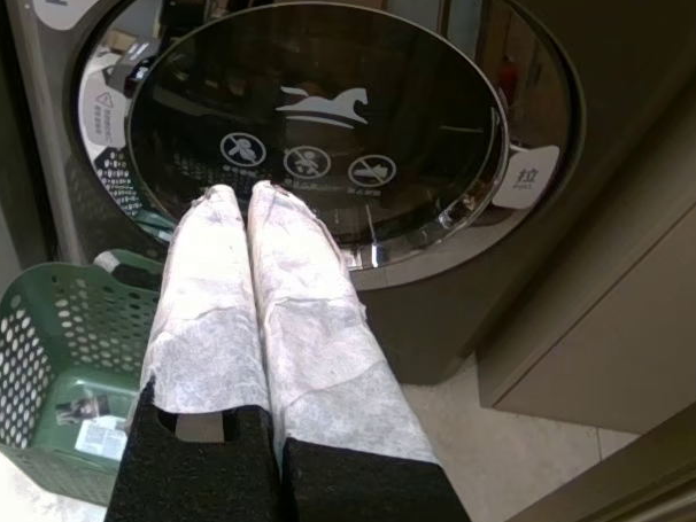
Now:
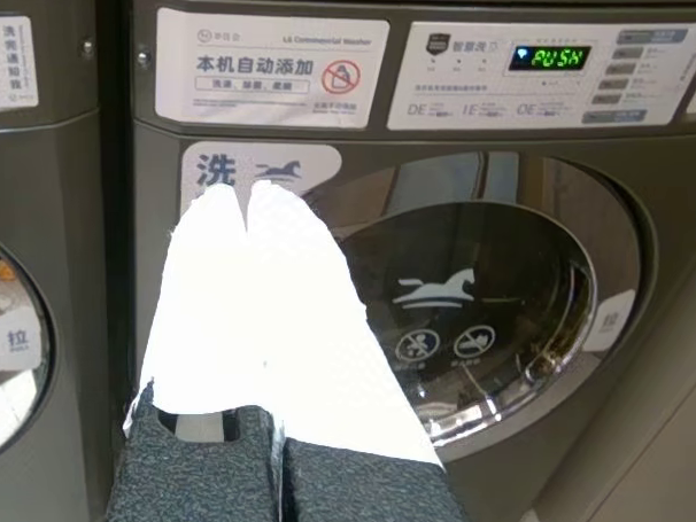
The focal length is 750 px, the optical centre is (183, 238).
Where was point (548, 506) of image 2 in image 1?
[487, 363]
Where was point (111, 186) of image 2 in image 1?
out of view
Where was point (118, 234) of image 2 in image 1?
out of view
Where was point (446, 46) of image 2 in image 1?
out of view
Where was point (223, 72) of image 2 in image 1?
out of view
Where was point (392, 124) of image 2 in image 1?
out of view
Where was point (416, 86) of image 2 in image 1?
out of view
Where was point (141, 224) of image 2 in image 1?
out of view
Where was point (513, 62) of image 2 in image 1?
out of view
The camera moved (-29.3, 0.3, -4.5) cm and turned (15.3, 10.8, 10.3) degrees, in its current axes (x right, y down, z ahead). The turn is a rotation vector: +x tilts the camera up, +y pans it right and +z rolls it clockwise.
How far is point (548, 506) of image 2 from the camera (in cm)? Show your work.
Match in image 1: (487, 363)
Lens distortion: small
With the camera's turn undone = (487, 363) rotated by (-15.3, -10.8, -10.3) degrees = (383, 522)
Shift in x = 383 - 548 = -165 px
Pixels from centre = 383 - 183 = 200 px
Depth = (focal length * move right - pixels from centre * move ahead) / shift = (750 * (-29.3) - 200 * (-4.5)) / (-165) = (-21975 - (-900)) / (-165) = -21075 / (-165) = 127.7 cm
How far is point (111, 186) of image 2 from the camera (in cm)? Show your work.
Match in image 1: out of view, so can't triangulate
Depth ~ 76.5 cm
